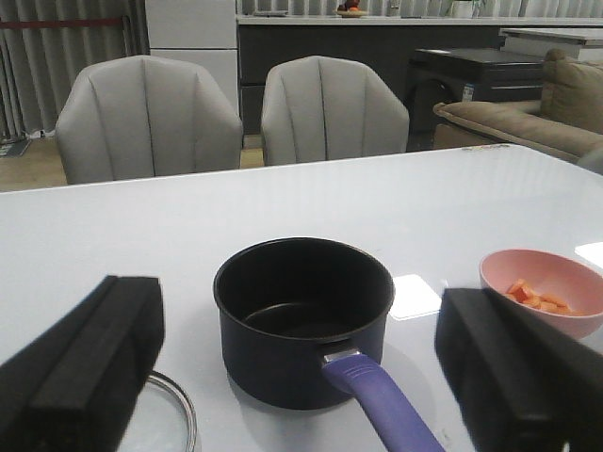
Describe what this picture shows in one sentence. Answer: A black pan with a purple handle sits on a white table beside a pink bowl holding small orange pieces, with a round glass lid in front on the left and two grey chairs behind the table.
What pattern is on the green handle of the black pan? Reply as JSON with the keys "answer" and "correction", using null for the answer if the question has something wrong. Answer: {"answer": null, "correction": "The handle of the black pan is purple, not green."}
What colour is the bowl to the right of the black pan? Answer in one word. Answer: Pink
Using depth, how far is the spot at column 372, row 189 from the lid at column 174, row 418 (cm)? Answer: 58.7 centimetres
